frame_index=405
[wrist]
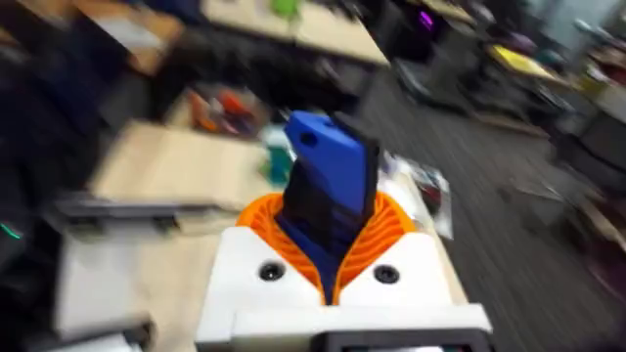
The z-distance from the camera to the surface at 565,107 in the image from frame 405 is 3.8 m.
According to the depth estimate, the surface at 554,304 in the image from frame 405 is 1.9 m from the camera.
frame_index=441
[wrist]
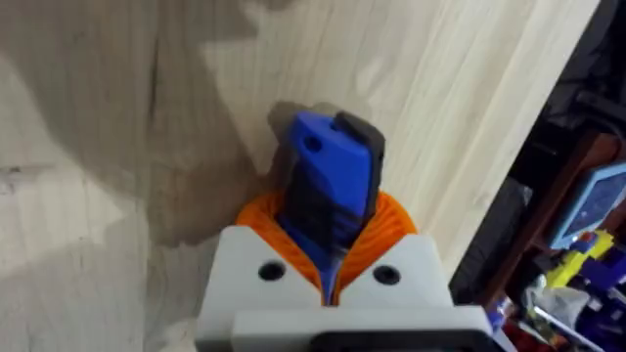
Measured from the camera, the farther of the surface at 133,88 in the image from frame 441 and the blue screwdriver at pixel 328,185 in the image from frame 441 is the blue screwdriver at pixel 328,185 in the image from frame 441.
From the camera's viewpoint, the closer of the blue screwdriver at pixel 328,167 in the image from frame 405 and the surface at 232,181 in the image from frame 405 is the blue screwdriver at pixel 328,167 in the image from frame 405.
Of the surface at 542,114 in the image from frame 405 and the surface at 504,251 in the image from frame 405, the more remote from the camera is the surface at 542,114 in the image from frame 405.
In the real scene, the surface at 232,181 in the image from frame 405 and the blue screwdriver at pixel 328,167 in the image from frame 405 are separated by 0.7 m, point to point.
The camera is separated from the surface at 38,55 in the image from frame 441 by 0.1 m.
